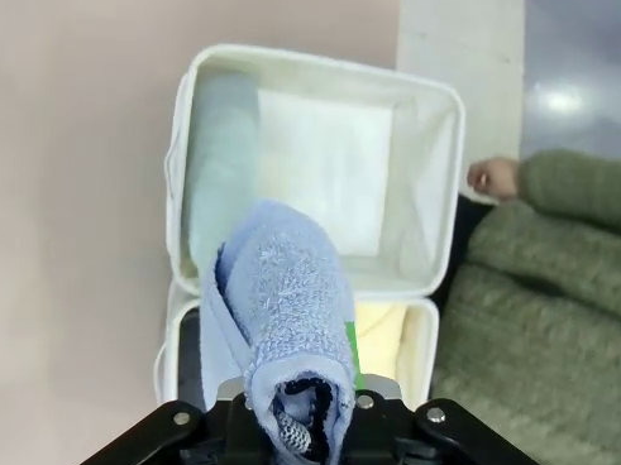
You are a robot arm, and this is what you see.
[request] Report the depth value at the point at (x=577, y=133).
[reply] 182.6 cm
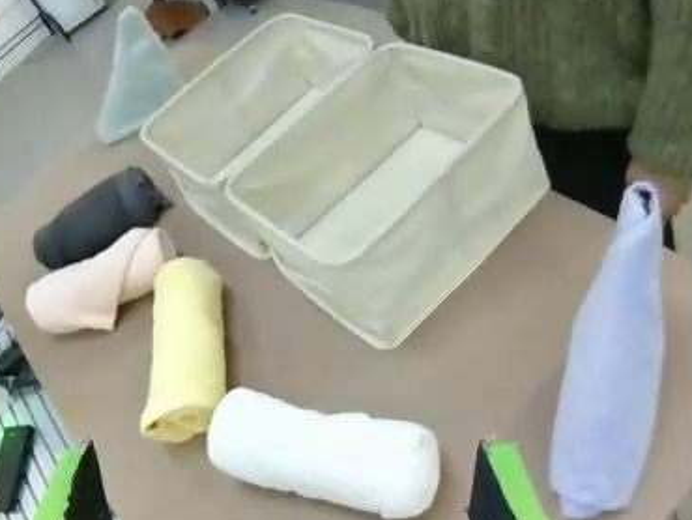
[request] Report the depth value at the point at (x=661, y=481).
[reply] 51.7 cm
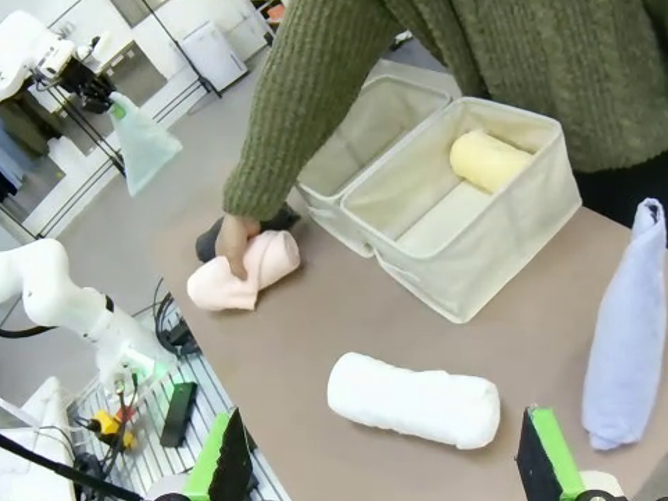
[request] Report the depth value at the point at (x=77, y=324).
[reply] 101.9 cm
